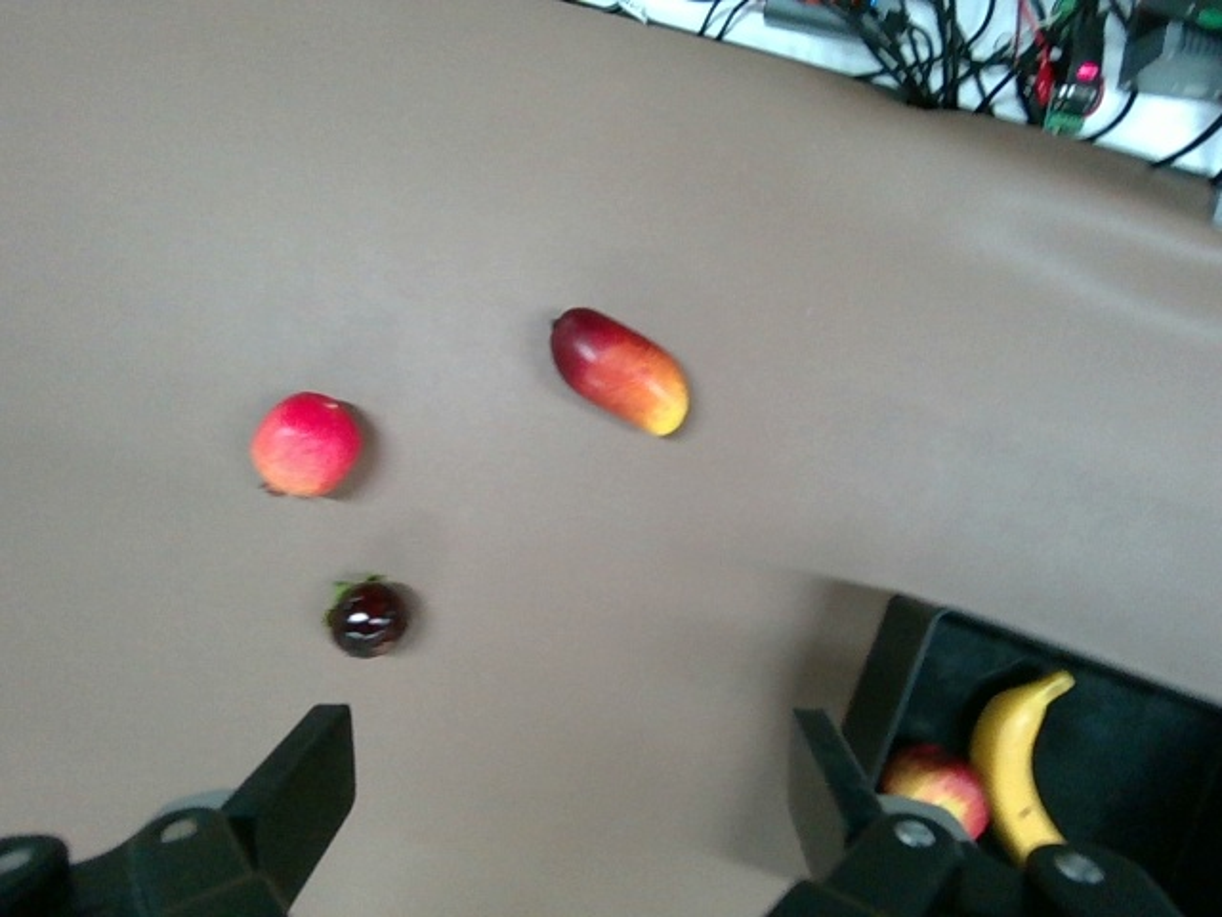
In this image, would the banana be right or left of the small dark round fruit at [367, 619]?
right

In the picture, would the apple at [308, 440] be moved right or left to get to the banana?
right

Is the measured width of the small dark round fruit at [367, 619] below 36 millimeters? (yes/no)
no

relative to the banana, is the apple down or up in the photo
up

